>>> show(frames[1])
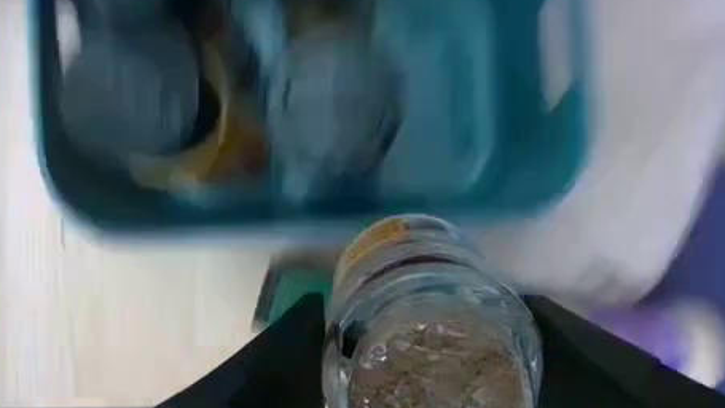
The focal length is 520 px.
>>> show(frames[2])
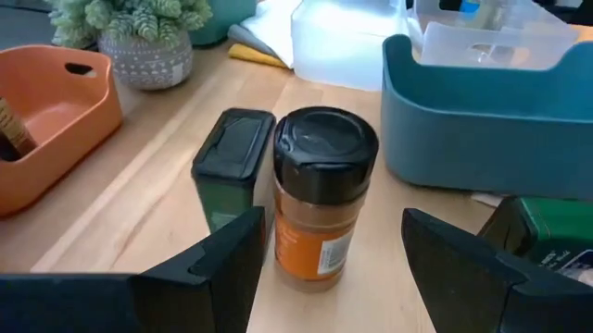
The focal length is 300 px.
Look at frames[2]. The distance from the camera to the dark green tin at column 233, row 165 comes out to 6 inches.
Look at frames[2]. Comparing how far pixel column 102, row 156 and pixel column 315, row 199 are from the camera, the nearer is pixel column 315, row 199.
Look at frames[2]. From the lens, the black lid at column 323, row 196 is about 5 inches away.
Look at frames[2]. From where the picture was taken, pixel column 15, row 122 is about 8 inches away.
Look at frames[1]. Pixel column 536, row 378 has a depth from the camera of 3 inches.
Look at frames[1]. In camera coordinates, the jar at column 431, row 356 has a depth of 3 inches.
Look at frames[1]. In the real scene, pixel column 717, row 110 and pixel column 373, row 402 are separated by 11 inches, point to point.
